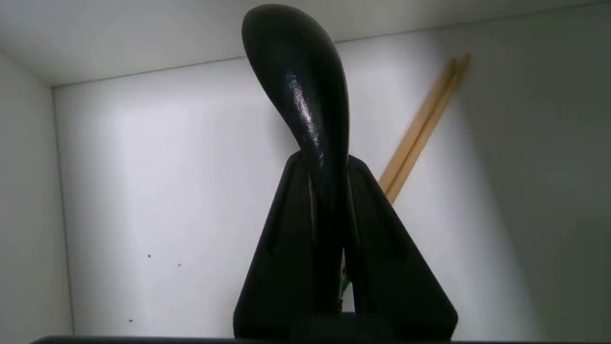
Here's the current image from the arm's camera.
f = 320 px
Along the viewing direction, how far away is the spot at pixel column 71, row 294? The camera is 160 millimetres from the spot at pixel column 71, row 294.
What's the depth to the spot at pixel column 269, row 191? Around 179 millimetres.
What distance separates the spot at pixel column 57, row 86 from the spot at pixel column 28, row 85? Around 18 millimetres, point to point.
What's the distance between the spot at pixel column 32, row 70 and the spot at pixel column 516, row 243? About 281 millimetres, straight-line.
Of the spot at pixel column 32, row 70 and the spot at pixel column 516, row 243, which is a longer way from the camera? The spot at pixel column 516, row 243 is deeper.
